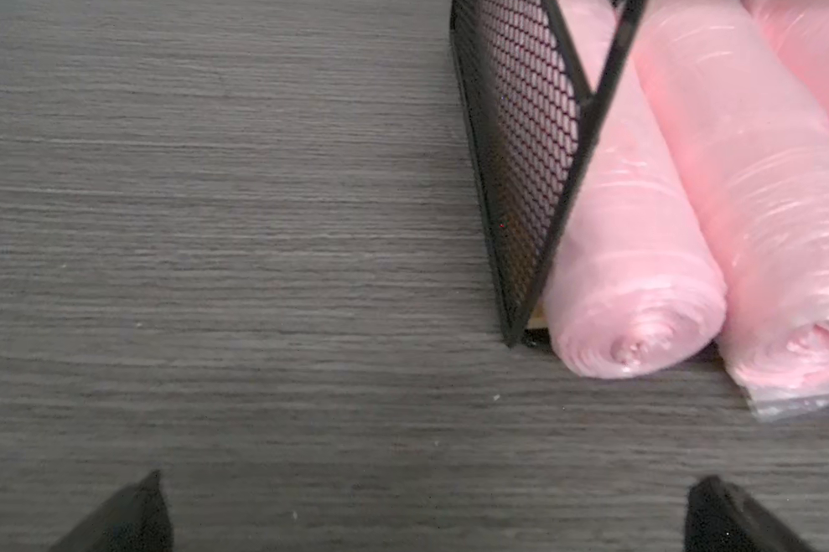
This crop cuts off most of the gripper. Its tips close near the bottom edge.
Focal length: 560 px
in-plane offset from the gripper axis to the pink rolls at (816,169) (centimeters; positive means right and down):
11, -3
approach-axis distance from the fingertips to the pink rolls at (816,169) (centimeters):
8
